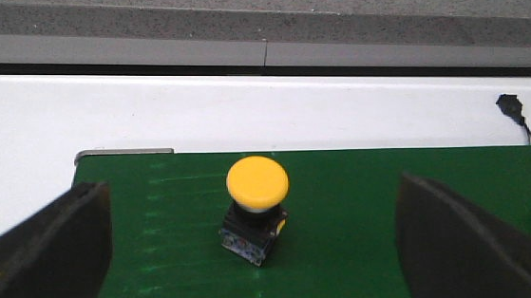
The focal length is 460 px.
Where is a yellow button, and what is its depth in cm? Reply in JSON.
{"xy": [256, 179], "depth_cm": 28.1}
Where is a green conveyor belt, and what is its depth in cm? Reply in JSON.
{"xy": [331, 270], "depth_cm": 32.6}
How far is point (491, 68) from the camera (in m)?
0.610
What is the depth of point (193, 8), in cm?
50.9
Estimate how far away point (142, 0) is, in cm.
51.2
